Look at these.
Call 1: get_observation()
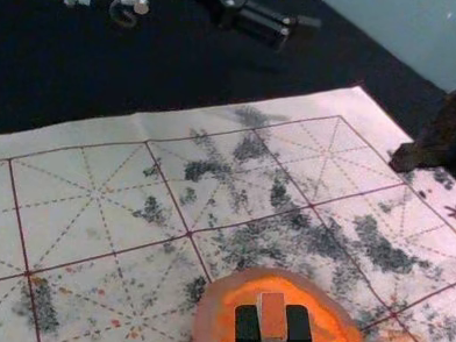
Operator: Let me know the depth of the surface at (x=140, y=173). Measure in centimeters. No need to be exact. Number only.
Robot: 34
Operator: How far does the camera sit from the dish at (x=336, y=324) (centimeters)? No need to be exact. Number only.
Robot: 24
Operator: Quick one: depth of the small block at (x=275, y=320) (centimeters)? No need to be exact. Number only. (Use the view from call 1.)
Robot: 15
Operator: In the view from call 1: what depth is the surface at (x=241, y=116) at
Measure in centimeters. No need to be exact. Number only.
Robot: 42
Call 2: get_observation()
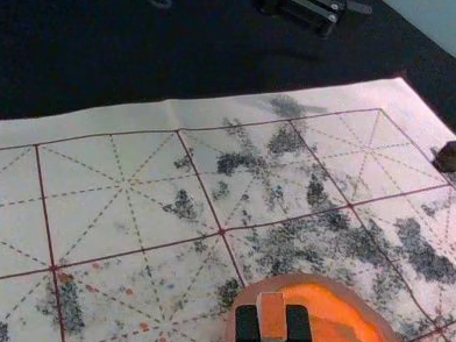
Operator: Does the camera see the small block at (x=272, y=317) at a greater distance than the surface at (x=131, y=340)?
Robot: No
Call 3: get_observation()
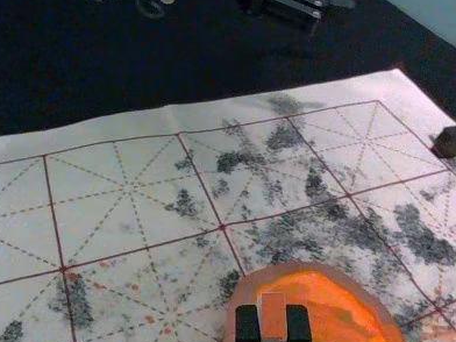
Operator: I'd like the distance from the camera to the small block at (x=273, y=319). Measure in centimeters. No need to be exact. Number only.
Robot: 15
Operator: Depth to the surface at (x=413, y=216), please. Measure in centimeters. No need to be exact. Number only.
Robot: 32
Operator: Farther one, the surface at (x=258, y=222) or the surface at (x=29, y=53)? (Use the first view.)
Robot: surface at (x=29, y=53)
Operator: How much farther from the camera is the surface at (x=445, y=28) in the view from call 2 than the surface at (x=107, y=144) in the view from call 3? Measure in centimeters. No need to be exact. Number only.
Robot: 18
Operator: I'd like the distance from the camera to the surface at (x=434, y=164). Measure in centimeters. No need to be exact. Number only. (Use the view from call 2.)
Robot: 37
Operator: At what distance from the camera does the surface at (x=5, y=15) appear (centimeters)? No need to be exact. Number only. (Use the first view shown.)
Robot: 48
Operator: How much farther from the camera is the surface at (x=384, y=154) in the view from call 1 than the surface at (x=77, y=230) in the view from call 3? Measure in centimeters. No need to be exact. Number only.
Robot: 12
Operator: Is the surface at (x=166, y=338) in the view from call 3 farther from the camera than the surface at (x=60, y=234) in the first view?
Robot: No
